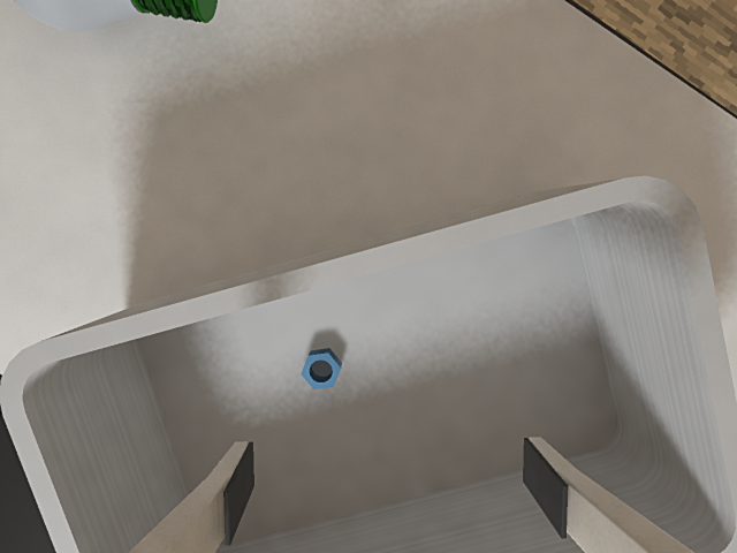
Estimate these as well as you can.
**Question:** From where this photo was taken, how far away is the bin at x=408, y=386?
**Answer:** Around 8.9 in.

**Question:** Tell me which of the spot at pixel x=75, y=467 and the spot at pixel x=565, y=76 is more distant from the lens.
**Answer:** The spot at pixel x=565, y=76.

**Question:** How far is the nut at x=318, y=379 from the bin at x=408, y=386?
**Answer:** Around 1.7 in.

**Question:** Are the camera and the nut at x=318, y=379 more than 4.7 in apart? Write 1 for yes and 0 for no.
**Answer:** 1

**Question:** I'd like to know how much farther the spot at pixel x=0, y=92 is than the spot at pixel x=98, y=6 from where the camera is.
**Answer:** Around 1.3 in.

